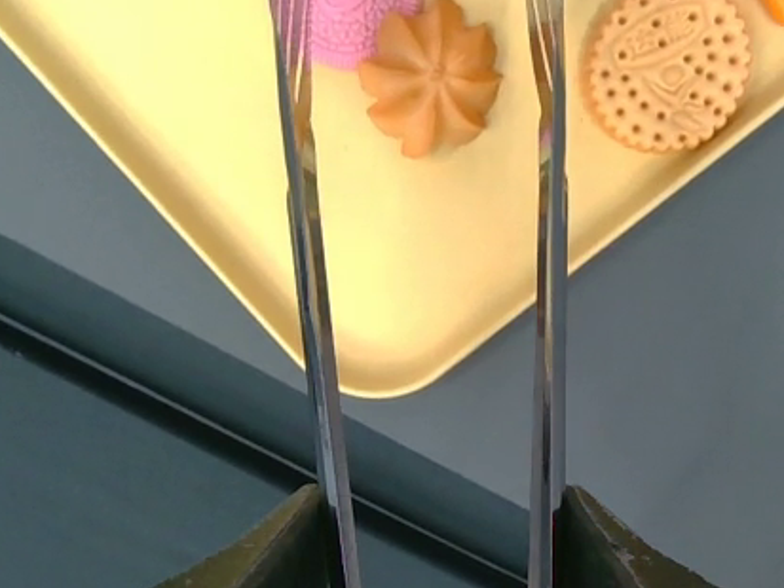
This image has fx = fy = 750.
> Would cropping away the left half of this picture keep the round orange cookie at [671, 61] in view?
yes
> If someone said the round orange cookie at [671, 61] is to the right of the orange swirl cookie at [431, 76] in this photo, would they be right?
yes
